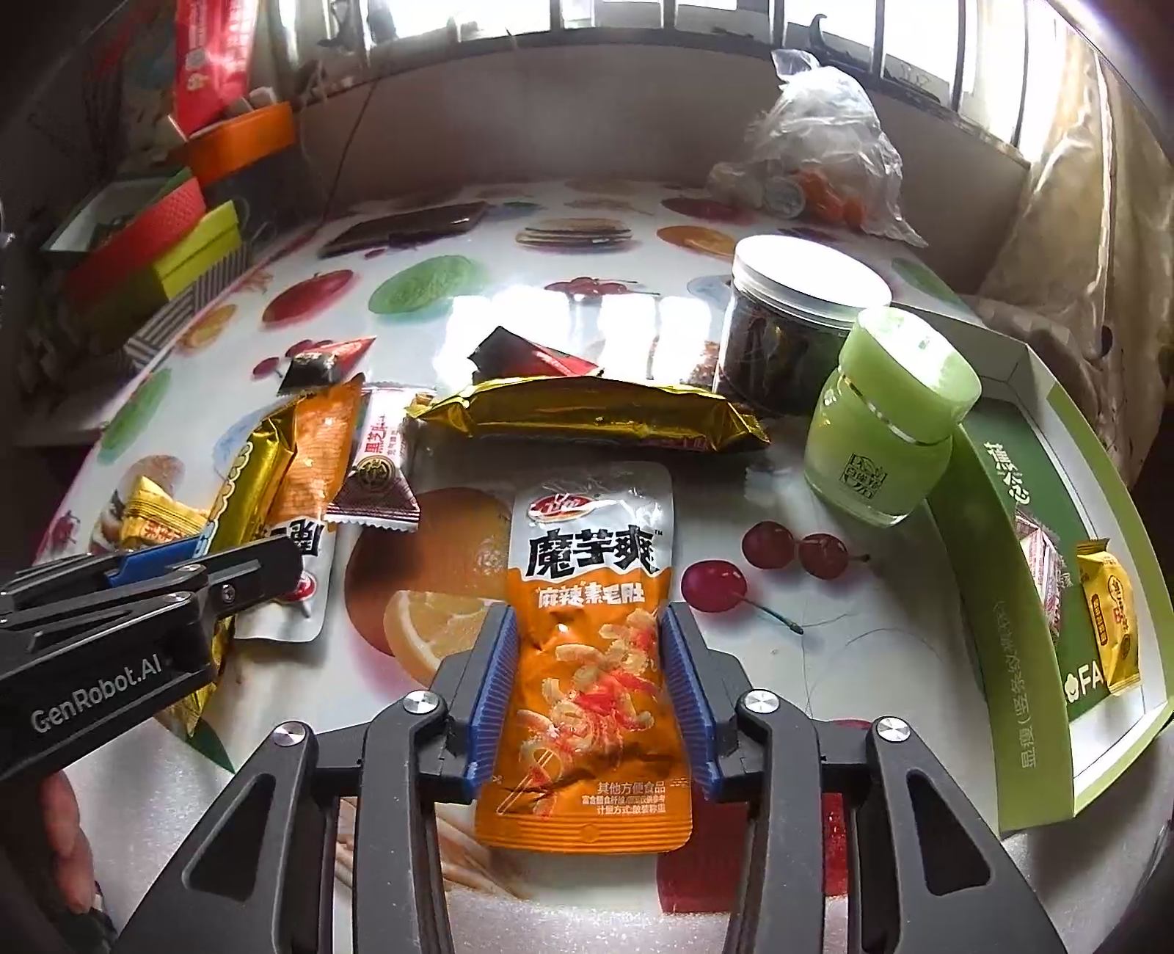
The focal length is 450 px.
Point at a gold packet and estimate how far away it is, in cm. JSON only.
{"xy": [587, 415], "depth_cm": 15.6}
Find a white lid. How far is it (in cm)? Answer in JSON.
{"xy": [812, 271], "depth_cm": 14.8}
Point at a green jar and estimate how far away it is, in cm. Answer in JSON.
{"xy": [891, 419], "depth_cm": 11.3}
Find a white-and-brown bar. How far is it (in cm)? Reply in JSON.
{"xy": [381, 470], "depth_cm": 14.3}
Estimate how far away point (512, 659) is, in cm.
11.1
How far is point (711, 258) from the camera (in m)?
0.286
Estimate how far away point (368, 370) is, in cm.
21.2
